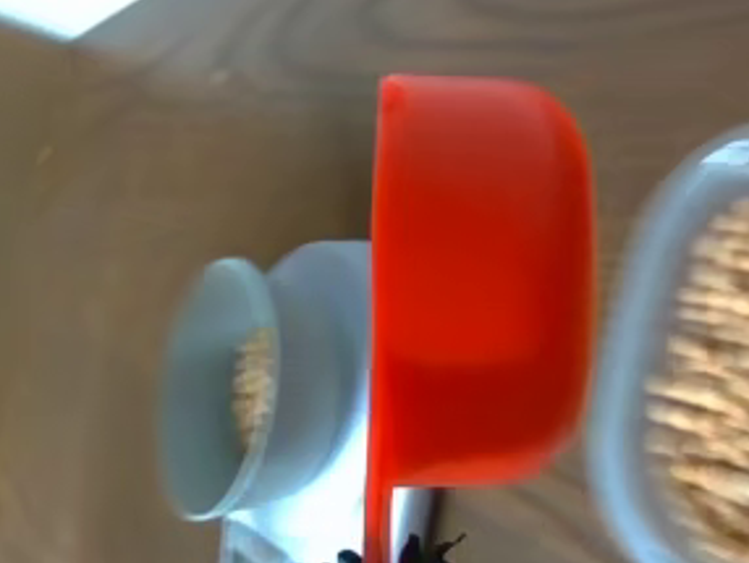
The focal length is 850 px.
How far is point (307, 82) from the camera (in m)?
0.54
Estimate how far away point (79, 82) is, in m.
1.00
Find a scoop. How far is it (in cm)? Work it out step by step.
Position in the image: (480, 184)
Opposite edges: (373, 347), (588, 353)
Size in the image = sqrt((588 - 373)**2 + (353 - 347)**2) = 215 px
Actual size ~ 2.8 cm
Depth = focal length * actual size / size in the image = 850 * 2.8 / 215 = 11.1 cm
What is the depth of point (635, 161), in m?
0.32
